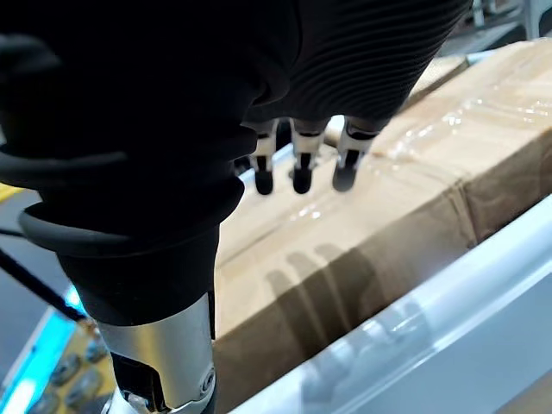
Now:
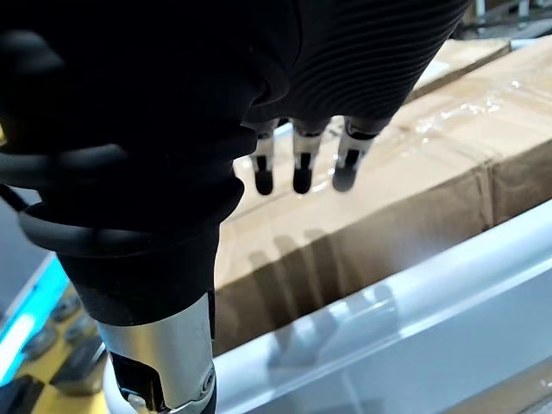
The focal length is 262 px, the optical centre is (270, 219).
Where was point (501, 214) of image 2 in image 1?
[483, 228]
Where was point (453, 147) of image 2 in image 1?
[424, 170]
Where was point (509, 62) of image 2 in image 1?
[467, 78]
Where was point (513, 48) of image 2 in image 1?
[471, 63]
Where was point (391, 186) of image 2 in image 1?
[370, 216]
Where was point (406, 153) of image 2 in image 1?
[381, 181]
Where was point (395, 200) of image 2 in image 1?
[376, 230]
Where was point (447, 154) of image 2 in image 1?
[419, 178]
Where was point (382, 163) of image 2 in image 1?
[360, 193]
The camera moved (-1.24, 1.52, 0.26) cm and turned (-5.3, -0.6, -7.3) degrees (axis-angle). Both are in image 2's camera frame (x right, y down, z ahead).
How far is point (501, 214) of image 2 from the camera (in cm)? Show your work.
In image 1: (483, 228)
Lens distortion: small
Without the rotation = (483, 228) rotated by (5.3, 0.6, 7.3) degrees = (485, 231)
Shift in y = 231 − 214 = 17 px
Pixels from centre = 231 − 219 = 12 px
Depth = (focal length × move down − pixels from centre × move ahead) / shift = (262 × 1.52 − 12 × 0.26) / 17 = (398.24 − 3.12) / 17 = 395.12 / 17 = 23.2 cm
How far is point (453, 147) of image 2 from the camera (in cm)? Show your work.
In image 1: (424, 170)
Lens distortion: small
Without the rotation = (424, 170) rotated by (5.3, 0.6, 7.3) degrees = (437, 165)
Shift in y = 165 − 147 = 18 px
Pixels from centre = 165 − 219 = -54 px
Depth = (focal length × move down − pixels from centre × move ahead) / shift = (262 × 1.52 − (-54) × 0.26) / 18 = (398.24 − (-14.04)) / 18 = 412.28 / 18 = 22.9 cm
